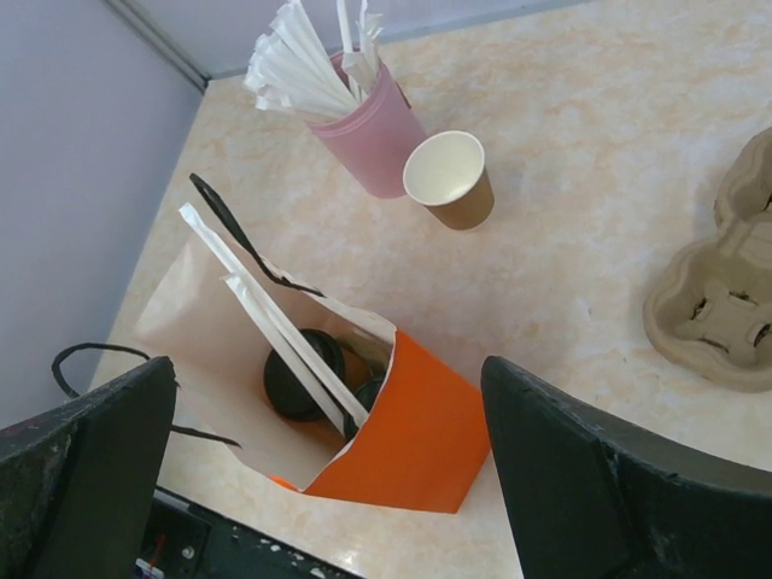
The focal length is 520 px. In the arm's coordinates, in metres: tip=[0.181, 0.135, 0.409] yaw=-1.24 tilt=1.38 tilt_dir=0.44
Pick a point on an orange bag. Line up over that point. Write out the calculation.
Orange bag: pixel (407, 465)
Where the gripper would land: (560, 497)
Offset right in the image ≈ -0.076 m
Offset up in the image ≈ 0.012 m
Image right, in the arm's axes = (cos(yaw), sin(yaw)) = (cos(-1.24), sin(-1.24)) = (0.325, -0.946)
Image up, in the arm's axes = (-sin(yaw), cos(yaw)) = (0.946, 0.325)
Move = offset right · image right + offset up · image up = -0.076 · (0.325, -0.946) + 0.012 · (0.946, 0.325) = (-0.013, 0.076) m
New position = tip + move = (0.181, 0.135) + (-0.013, 0.076) = (0.168, 0.211) m
Length of the move = √((-0.013)² + 0.076²) = 0.077 m
Lined up already (within 0.02 m)? 0.077 ≥ 0.02, so no
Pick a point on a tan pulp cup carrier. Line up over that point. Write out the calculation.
Tan pulp cup carrier: pixel (741, 304)
Where the gripper would land: (560, 497)
Offset right in the image ≈ 0.170 m
Offset up in the image ≈ 0.132 m
Image right, in the arm's axes = (cos(yaw), sin(yaw)) = (cos(-1.24), sin(-1.24)) = (0.325, -0.946)
Image up, in the arm's axes = (-sin(yaw), cos(yaw)) = (0.946, 0.325)
Move = offset right · image right + offset up · image up = 0.170 · (0.325, -0.946) + 0.132 · (0.946, 0.325) = (0.180, -0.118) m
New position = tip + move = (0.181, 0.135) + (0.180, -0.118) = (0.361, 0.017) m
Length of the move = √(0.180² + (-0.118)²) = 0.215 m
Lined up already (within 0.02 m)? 0.215 ≥ 0.02, so no
